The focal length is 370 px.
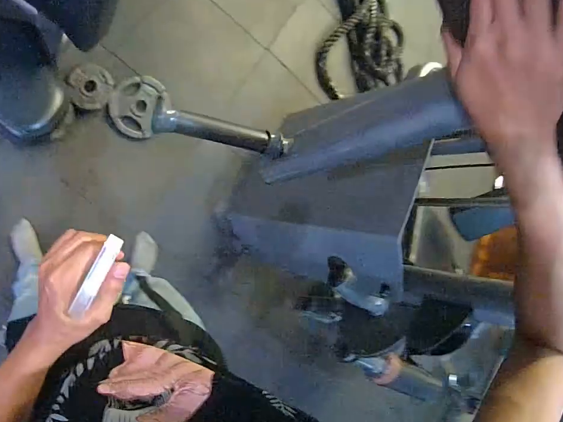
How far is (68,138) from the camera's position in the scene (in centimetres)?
108.0

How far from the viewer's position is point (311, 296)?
3.811 feet

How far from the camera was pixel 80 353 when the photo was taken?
356 millimetres

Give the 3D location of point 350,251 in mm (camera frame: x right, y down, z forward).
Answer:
(172, 103, 906)

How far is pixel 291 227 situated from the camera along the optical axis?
1.156 meters

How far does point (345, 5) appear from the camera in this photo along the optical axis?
1700mm

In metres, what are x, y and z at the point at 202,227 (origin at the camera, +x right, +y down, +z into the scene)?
(-0.305, 0.066, 1.418)

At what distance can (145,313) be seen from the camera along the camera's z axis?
0.530 meters

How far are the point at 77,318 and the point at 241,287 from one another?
1138mm

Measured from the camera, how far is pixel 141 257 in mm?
1240

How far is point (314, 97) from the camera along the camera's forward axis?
5.463 ft

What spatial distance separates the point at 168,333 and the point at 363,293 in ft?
1.968

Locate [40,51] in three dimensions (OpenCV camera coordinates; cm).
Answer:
(-53.6, -34.6, 63.7)

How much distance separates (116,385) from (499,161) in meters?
0.377

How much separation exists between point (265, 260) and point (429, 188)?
95.0 centimetres

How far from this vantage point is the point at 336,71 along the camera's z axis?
1753mm
